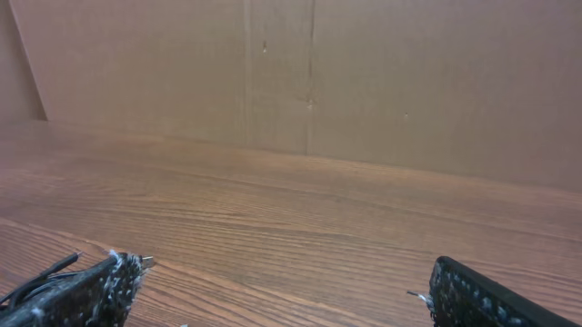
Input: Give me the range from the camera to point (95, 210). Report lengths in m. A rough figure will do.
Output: 0.46 m.
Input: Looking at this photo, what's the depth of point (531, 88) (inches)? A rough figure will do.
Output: 19 in.
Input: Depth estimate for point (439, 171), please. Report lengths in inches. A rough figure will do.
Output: 23 in.
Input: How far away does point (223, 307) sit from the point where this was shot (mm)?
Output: 299 mm.
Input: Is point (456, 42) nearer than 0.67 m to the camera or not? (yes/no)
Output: Yes.
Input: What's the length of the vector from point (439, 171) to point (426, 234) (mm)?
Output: 228 mm.
